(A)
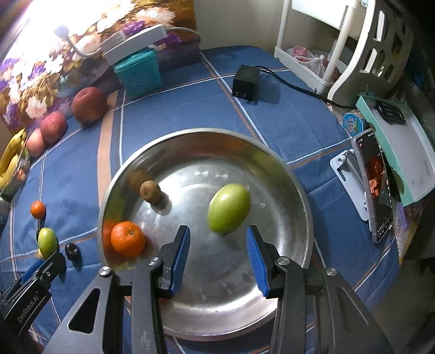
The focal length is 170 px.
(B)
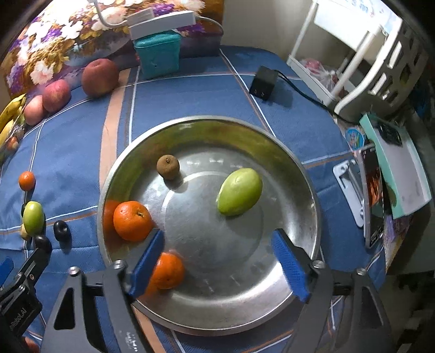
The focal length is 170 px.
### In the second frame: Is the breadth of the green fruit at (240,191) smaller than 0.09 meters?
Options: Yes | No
Yes

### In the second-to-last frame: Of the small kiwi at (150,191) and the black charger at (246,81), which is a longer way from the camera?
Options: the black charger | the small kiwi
the black charger

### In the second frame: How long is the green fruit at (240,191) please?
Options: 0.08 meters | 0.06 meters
0.06 meters

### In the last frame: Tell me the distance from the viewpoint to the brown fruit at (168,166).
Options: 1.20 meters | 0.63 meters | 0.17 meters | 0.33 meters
0.17 meters

